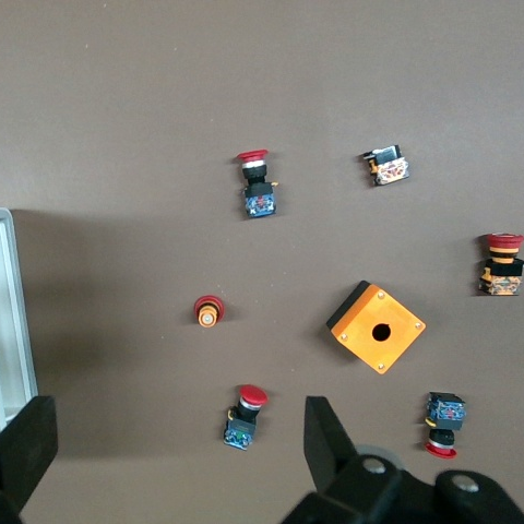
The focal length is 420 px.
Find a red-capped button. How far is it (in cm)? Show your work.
Location: (252, 395)
Endpoints: (241, 391), (266, 400)
Size in the image = √((266 − 241)² + (400 − 391)²) = 27 px
Real size ≈ 3.5 cm
Distance from the camera = focal length × real size ÷ size in the image = 420 × 3.5 ÷ 27 = 54.4 cm
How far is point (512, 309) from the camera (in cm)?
54.1
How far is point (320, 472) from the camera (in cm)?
12.8
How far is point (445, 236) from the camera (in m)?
0.529
